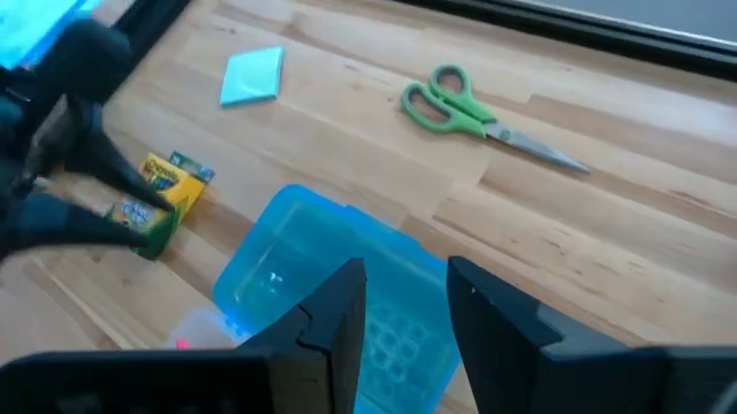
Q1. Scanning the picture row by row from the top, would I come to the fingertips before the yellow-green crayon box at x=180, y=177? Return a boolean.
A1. false

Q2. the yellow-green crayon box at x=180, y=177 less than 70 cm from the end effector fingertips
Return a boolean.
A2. true

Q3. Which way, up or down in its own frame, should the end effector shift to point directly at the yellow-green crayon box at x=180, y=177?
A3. down

